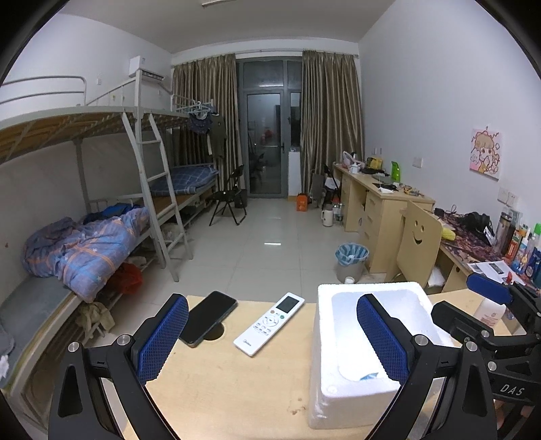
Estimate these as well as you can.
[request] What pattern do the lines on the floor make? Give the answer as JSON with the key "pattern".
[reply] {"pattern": "grid of tiles"}
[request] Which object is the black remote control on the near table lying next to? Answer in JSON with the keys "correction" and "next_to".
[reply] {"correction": "the remote control is white, not black", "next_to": "a flat black object"}
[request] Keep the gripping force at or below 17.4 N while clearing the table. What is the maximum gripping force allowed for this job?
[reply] The maximum gripping force allowed is 17.4 N.
[request] how far away is the surface at (212, 147) from the camera in this shot
A rough figure will do.
[reply] The depth is 10 feet.
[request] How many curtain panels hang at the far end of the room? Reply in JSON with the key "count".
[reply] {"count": 2}
